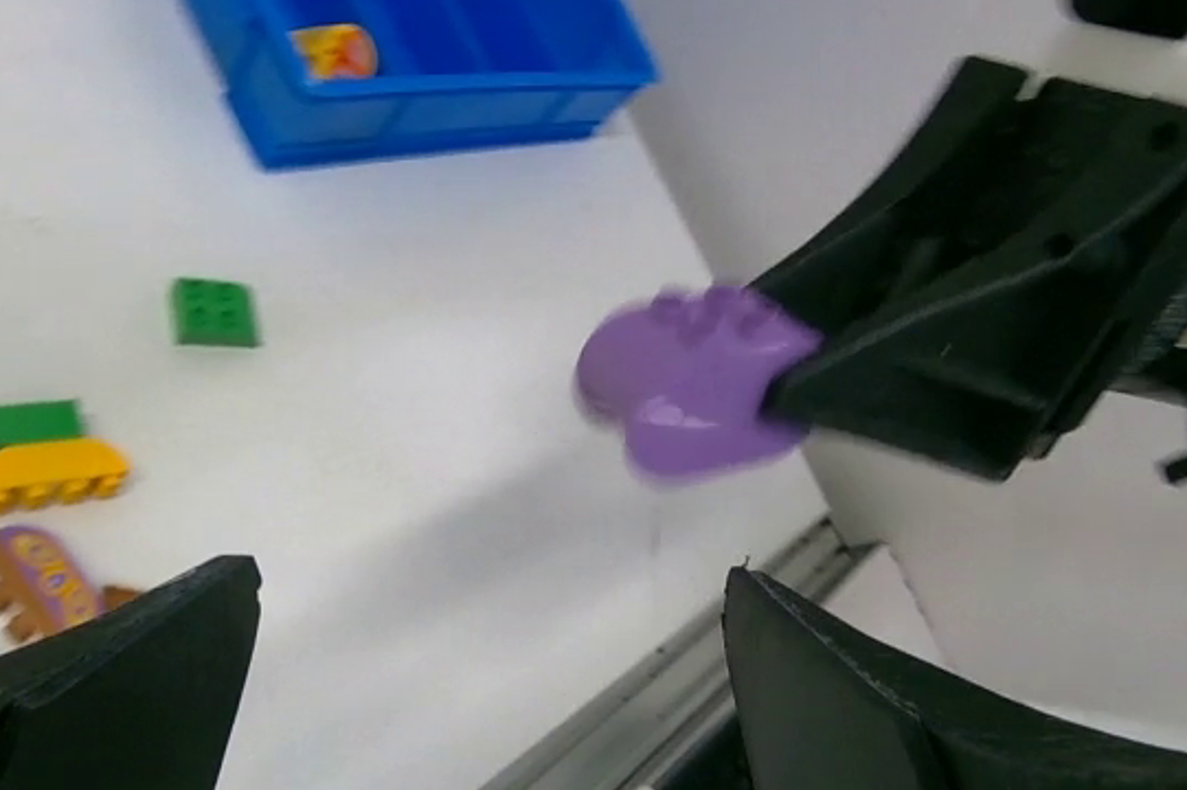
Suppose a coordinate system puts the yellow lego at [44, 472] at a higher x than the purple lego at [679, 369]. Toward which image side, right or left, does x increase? left
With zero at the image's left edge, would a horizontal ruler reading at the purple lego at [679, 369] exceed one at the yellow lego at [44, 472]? yes
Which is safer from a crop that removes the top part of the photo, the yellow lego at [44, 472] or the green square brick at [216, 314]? the yellow lego
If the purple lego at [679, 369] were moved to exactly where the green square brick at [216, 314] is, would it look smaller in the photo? yes
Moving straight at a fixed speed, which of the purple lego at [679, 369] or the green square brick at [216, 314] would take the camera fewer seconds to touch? the purple lego
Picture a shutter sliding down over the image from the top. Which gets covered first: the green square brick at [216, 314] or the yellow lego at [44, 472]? the green square brick
